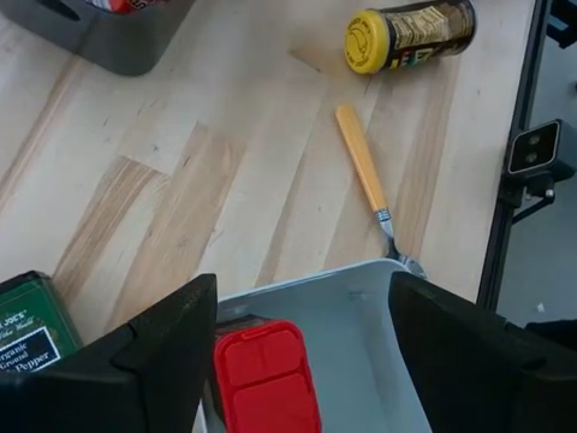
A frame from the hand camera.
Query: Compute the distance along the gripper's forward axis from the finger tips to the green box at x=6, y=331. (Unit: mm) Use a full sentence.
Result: The approach depth from the fingertips to the green box at x=6, y=331 is about 86 millimeters.
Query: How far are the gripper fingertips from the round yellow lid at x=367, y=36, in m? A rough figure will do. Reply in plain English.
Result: Straight-line range from the fingertips to the round yellow lid at x=367, y=36: 0.27 meters.
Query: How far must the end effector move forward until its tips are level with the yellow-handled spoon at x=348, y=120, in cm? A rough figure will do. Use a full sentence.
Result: The forward distance from the fingertips along the gripper's axis to the yellow-handled spoon at x=348, y=120 is 24 centimeters.
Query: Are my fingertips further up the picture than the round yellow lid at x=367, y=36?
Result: No.
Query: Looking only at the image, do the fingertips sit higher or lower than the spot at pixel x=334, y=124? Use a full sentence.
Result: The fingertips are lower in the image.
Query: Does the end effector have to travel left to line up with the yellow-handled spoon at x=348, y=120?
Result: No.
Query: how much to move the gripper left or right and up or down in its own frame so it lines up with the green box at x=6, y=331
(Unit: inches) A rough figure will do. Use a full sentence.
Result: Aligning the claw with the green box at x=6, y=331 in the tool frame takes 6 inches left and 3 inches down.
